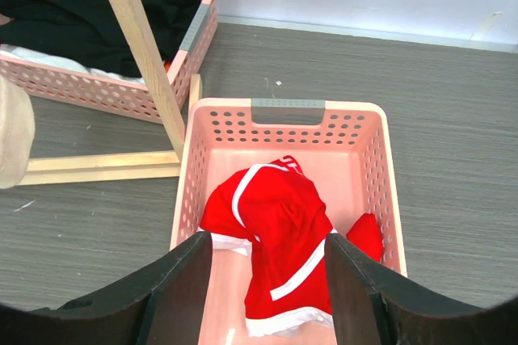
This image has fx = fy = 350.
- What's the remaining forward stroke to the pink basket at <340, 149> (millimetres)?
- approx. 248 mm
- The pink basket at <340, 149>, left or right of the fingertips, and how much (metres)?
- right: 0.09 m
